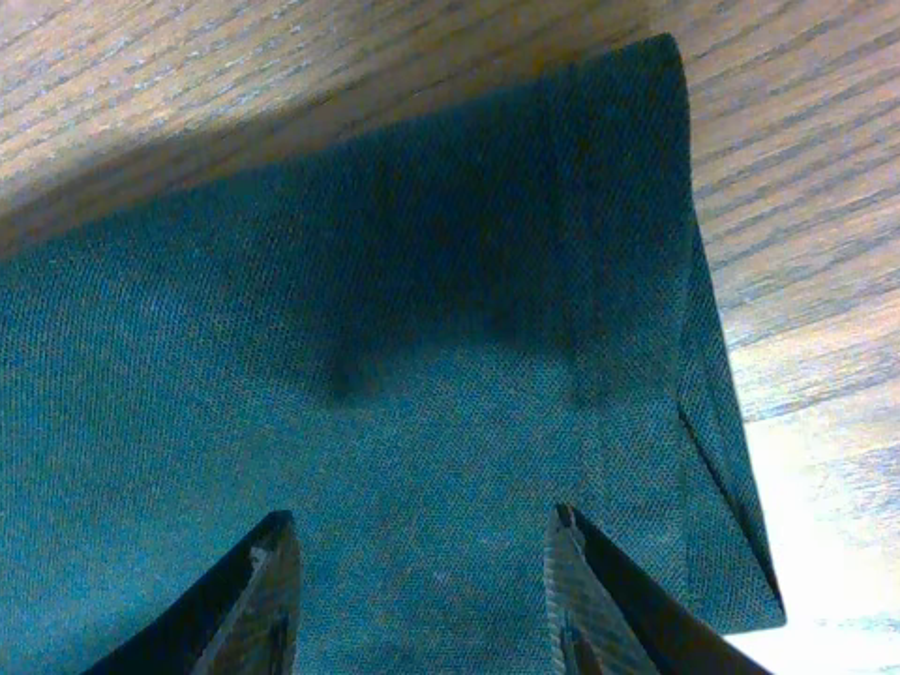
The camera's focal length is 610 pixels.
I need to line up with the cloth at pixel <383, 340>. How far sideways?
Left: 0.3 inches
